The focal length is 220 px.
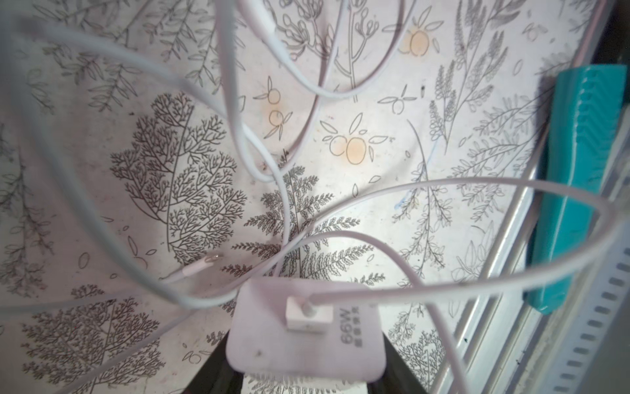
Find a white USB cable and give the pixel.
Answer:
(444, 293)

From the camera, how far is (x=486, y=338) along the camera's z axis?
0.515ft

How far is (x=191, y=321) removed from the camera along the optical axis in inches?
4.66

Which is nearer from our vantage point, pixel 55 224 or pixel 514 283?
pixel 55 224

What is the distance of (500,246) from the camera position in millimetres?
145

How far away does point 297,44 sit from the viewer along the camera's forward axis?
102mm

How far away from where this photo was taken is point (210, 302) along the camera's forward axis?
0.387 ft

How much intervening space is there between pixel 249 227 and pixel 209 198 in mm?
23

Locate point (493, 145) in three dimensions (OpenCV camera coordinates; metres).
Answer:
(0.111, -0.033, 0.131)

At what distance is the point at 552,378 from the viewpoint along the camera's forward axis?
0.570 ft

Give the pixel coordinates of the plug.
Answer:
[289, 340]

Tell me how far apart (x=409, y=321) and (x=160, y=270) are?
0.494 feet

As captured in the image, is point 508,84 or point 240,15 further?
point 508,84

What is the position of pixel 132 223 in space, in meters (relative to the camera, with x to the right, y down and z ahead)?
(-0.082, 0.008, 0.104)

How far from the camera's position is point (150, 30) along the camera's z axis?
91mm

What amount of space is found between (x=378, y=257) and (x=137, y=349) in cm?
13.9

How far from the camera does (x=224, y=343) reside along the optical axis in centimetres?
7.8

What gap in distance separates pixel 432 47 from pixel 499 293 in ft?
0.505
